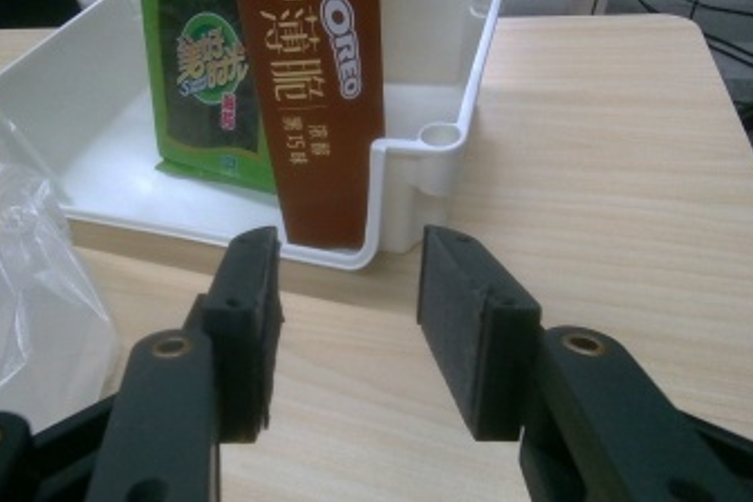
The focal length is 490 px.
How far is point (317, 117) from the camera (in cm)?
20.8
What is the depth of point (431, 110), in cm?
34.2
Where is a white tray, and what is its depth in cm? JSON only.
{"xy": [63, 104], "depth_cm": 34.9}
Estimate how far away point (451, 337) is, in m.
0.085
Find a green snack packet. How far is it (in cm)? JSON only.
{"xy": [209, 133], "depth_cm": 30.2}
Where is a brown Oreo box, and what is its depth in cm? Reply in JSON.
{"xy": [308, 3], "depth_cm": 17.8}
